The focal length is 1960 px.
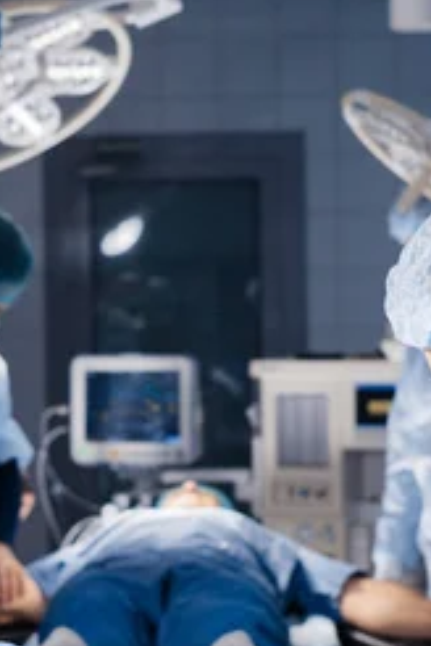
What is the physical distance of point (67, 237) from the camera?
6434 mm

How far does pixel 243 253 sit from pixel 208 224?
15cm

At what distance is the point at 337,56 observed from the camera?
21.1ft

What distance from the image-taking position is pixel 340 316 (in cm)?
645

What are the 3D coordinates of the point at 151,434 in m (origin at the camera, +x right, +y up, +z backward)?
(-0.17, -0.30, -5.31)

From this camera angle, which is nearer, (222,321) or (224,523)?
(224,523)

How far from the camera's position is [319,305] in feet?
21.2

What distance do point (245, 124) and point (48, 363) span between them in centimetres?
101

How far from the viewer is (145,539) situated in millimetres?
4030

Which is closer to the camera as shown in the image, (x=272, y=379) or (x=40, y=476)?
(x=272, y=379)

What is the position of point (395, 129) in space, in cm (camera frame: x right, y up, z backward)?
(39, 42, -432)

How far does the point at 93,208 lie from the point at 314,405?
155cm

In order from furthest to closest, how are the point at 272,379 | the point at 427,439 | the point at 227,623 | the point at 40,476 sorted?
the point at 40,476 → the point at 272,379 → the point at 427,439 → the point at 227,623

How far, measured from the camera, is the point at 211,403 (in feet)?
21.3

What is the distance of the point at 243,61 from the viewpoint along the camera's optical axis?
21.1 feet

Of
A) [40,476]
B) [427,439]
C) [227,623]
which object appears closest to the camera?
[227,623]

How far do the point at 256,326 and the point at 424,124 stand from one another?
226 centimetres

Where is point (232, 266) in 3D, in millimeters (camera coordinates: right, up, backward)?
(56, 187, -6532)

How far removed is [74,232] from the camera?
644 centimetres

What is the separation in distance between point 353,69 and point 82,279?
111cm

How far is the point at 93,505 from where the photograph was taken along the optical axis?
636 centimetres

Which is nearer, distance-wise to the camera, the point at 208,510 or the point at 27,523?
the point at 208,510

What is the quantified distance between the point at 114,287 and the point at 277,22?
101 centimetres
